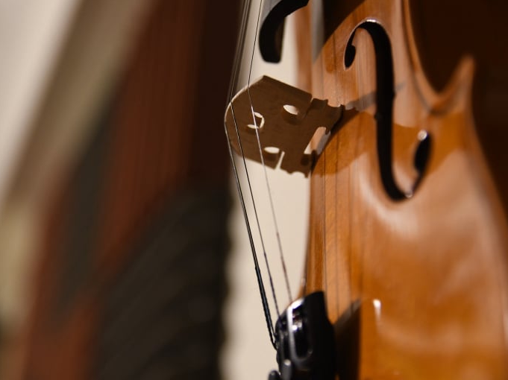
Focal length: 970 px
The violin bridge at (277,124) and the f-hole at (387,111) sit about 4 cm from each other.
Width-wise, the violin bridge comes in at 3 cm.
